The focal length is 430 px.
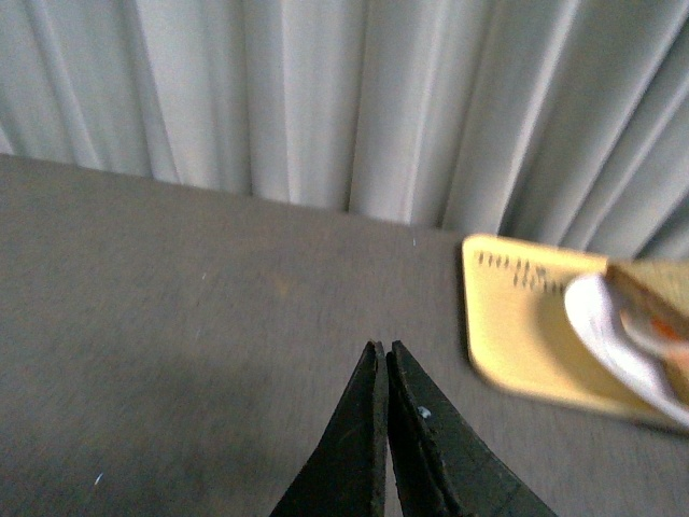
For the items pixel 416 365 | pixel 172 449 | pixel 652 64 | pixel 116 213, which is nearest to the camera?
pixel 416 365

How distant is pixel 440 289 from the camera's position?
45.7 centimetres

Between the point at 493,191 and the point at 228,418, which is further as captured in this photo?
the point at 493,191

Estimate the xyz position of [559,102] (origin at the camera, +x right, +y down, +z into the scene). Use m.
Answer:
(0.238, -0.179, 0.472)

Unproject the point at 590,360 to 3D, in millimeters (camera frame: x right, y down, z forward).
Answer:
(220, 86, 381)

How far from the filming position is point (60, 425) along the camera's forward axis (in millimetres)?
286

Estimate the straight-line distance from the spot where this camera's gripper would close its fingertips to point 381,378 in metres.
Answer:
0.018

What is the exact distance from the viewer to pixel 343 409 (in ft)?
0.246

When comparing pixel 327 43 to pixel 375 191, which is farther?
pixel 375 191

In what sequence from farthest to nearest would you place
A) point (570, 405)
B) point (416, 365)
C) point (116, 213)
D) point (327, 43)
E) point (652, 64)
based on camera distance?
1. point (116, 213)
2. point (327, 43)
3. point (652, 64)
4. point (570, 405)
5. point (416, 365)

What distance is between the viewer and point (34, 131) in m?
0.585

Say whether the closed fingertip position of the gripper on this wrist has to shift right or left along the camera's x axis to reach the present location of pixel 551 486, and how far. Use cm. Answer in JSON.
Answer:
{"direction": "right", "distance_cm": 12.9}

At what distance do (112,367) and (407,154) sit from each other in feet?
1.228

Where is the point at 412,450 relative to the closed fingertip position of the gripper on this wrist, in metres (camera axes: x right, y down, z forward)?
(0.003, 0.011, -0.028)

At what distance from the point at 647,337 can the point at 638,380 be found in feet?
0.162

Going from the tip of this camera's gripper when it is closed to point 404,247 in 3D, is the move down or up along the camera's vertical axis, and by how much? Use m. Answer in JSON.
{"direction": "up", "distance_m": 0.042}

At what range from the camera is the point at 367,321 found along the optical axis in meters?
0.403

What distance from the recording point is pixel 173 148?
1.779 ft

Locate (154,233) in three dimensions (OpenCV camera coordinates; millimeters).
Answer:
(-220, -36, 497)

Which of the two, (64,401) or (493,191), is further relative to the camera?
(493,191)

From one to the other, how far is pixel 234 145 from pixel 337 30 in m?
0.193

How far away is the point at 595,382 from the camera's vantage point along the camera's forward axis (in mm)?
357

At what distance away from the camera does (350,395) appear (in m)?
0.079

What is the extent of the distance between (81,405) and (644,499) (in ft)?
1.276

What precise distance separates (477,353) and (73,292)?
37.1 cm

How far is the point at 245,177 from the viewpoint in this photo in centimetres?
58.1

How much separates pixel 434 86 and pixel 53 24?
42.9 centimetres
